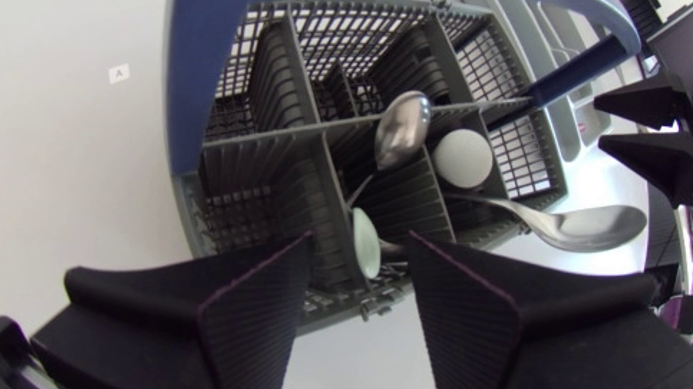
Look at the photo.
Question: Which is the far one, the spot at 167,254 or the spot at 601,63?
Answer: the spot at 167,254

Question: From the camera's point of view, which is nearer: the spot at 106,45 or the spot at 191,121?
Answer: the spot at 191,121

Question: In this picture, how far from the camera is the spot at 346,36?
Answer: approximately 7.5 inches

